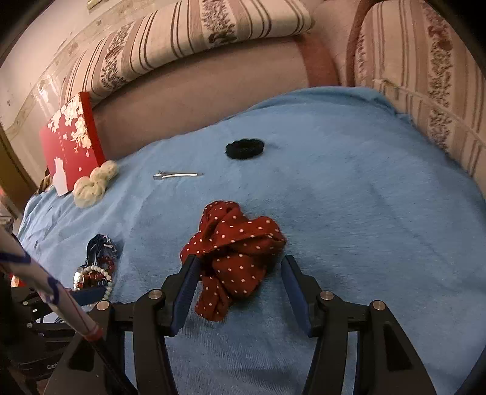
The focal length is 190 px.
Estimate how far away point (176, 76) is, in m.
0.33
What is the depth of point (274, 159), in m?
0.21
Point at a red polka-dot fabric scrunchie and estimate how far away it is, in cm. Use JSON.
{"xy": [235, 249], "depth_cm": 10.9}
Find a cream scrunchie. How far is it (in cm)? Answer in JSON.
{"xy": [88, 191], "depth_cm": 27.3}
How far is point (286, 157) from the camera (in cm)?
21.3
